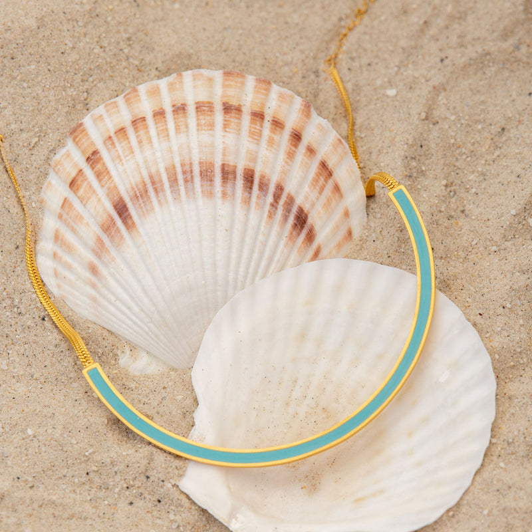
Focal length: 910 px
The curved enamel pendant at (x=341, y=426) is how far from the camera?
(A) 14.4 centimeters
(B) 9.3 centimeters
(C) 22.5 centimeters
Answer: (C) 22.5 centimeters
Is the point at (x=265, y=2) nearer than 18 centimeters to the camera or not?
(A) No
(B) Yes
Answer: (A) No
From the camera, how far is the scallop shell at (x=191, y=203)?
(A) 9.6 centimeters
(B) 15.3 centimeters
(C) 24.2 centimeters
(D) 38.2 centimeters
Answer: (C) 24.2 centimeters
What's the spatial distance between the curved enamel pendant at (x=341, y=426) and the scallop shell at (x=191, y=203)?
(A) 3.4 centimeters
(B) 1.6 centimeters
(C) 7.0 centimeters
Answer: (C) 7.0 centimeters
